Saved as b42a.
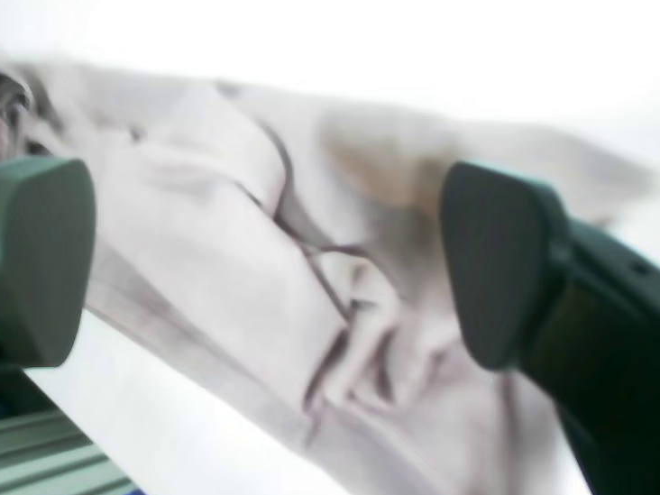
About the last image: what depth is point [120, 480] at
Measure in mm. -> approx. 414 mm
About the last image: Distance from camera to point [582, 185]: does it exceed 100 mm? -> yes
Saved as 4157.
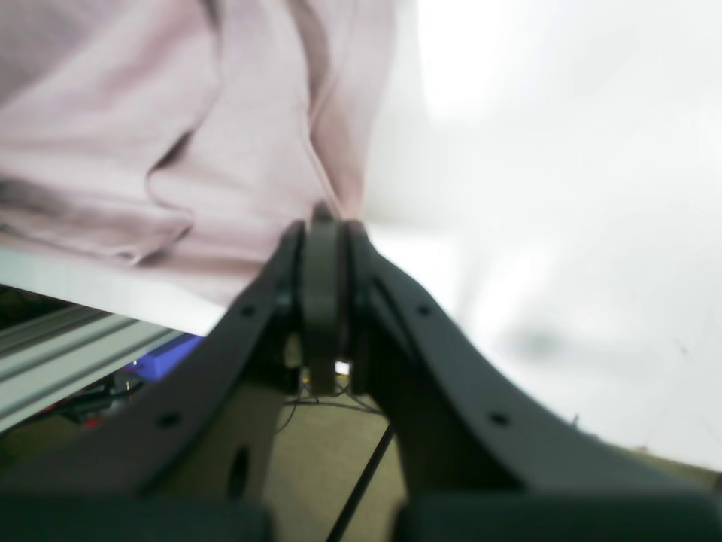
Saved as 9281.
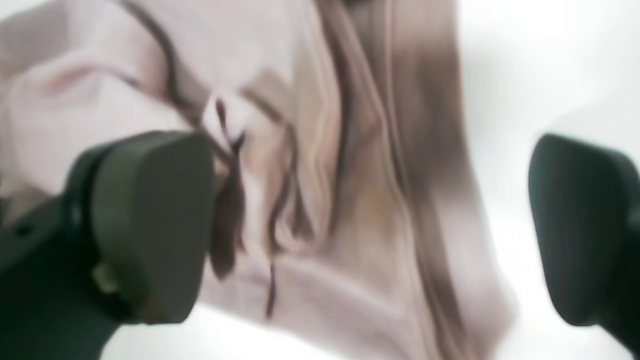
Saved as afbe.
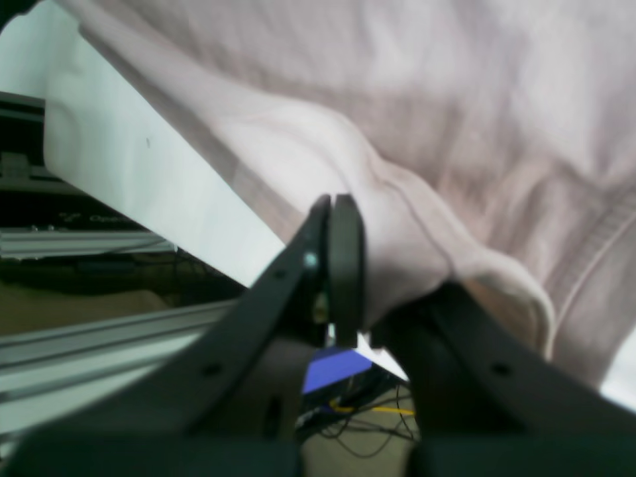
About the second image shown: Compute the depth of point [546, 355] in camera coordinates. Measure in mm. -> approx. 179 mm
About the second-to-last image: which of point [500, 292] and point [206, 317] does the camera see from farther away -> point [206, 317]
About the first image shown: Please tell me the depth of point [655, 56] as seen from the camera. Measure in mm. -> approx. 190 mm
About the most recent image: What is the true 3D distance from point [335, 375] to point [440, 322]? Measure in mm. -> approx. 404 mm
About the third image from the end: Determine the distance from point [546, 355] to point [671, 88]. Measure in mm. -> approx. 106 mm
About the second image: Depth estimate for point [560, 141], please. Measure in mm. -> approx. 155 mm
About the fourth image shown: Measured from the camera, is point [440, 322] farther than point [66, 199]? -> no
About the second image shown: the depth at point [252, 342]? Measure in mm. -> approx. 75 mm
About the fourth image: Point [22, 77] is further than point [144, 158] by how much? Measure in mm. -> approx. 382 mm
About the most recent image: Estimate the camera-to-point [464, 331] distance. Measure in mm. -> approx. 65 mm
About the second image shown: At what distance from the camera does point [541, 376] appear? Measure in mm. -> approx. 182 mm
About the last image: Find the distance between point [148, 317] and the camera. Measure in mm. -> approx. 333 mm
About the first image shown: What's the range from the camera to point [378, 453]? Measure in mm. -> approx. 223 mm
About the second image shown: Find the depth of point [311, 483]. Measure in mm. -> approx. 1264 mm
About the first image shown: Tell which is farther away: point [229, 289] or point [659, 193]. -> point [229, 289]
